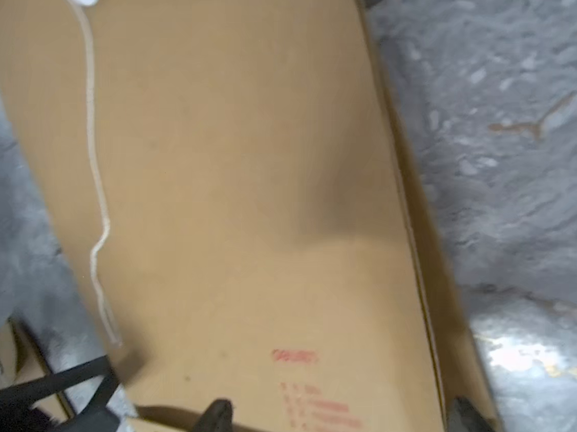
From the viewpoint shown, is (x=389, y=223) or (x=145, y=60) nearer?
(x=389, y=223)

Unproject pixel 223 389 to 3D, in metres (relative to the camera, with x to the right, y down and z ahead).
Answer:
(-0.034, 0.088, 0.192)

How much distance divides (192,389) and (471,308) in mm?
169

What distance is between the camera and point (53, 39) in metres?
0.190

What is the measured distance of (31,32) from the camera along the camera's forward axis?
0.200 meters

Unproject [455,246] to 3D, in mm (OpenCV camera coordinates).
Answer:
(54, 9, 104)

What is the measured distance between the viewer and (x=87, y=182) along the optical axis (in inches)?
8.31

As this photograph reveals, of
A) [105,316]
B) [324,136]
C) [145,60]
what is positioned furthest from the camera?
[105,316]

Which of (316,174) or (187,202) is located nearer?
(316,174)

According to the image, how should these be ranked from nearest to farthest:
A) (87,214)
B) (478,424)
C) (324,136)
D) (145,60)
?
1. (478,424)
2. (324,136)
3. (145,60)
4. (87,214)

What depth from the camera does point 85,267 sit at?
0.805 ft

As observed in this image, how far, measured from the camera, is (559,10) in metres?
0.075

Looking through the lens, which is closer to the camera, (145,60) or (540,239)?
(540,239)

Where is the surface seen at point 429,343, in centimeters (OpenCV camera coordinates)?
(5.0, 4.2, 11.3)

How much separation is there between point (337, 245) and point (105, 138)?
132mm

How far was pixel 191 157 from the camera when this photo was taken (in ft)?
0.506

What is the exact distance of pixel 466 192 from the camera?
3.86 inches

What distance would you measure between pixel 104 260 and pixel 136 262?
0.114ft

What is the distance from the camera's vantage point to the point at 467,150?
3.73 inches

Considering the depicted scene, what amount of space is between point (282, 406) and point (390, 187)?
0.117 m

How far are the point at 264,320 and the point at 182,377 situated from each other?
0.088 meters

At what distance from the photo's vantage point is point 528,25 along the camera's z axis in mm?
79

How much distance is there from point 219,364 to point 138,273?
0.067m
